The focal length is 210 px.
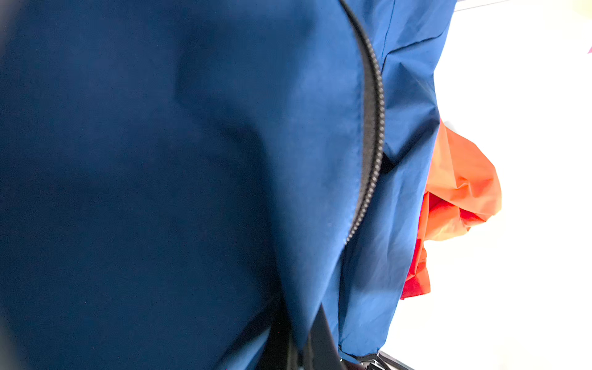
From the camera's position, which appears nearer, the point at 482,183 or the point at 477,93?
the point at 482,183

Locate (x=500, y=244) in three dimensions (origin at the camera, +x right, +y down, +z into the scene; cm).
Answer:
(50.9, 15.4, 52.1)

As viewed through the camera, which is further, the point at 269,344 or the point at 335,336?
the point at 335,336

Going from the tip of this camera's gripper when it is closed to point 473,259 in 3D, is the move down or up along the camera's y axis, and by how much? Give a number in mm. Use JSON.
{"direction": "down", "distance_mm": 152}

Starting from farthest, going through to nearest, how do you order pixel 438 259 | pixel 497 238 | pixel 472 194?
pixel 438 259
pixel 497 238
pixel 472 194

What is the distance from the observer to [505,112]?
1.572 ft

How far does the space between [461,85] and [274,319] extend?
26.01 inches

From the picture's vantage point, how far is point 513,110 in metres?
0.472

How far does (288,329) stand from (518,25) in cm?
71.3

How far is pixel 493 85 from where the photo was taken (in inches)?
19.04

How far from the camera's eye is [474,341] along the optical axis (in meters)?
0.584

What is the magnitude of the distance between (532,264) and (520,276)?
0.129 ft

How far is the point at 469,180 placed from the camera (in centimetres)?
43.9

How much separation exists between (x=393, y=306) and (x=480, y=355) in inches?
18.12

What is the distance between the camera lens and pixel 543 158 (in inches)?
18.03

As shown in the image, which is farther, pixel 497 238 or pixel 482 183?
pixel 497 238

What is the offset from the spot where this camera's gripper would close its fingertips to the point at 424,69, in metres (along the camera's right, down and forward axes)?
(0.109, -0.141, 0.086)

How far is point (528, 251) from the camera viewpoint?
1.626 feet

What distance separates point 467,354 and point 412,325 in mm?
144

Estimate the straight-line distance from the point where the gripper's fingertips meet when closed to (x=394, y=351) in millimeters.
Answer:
866

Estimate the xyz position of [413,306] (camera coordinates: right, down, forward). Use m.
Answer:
(0.363, 0.377, 0.658)

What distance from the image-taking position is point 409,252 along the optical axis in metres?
0.329

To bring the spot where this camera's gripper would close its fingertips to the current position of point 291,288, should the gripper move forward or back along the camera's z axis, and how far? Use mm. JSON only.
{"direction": "back", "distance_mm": 29}

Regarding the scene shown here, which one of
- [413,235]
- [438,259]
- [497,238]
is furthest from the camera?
[438,259]

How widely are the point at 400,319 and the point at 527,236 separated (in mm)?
418

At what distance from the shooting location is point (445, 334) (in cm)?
62.1

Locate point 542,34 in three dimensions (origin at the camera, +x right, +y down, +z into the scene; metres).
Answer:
(0.512, -0.286, 0.434)
